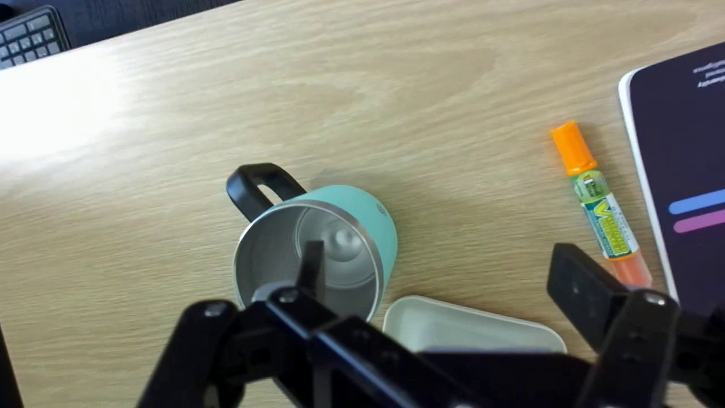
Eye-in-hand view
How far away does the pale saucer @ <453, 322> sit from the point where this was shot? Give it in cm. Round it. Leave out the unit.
34
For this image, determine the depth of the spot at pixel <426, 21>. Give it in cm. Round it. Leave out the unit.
31
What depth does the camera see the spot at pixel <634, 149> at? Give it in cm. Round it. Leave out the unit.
29
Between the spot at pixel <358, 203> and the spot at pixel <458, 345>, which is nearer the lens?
spot at pixel <358, 203>
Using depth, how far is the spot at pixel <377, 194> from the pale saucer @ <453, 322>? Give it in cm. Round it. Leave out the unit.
12
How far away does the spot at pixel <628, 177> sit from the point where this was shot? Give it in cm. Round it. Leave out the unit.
30
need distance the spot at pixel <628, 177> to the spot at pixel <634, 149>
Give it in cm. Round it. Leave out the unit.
2
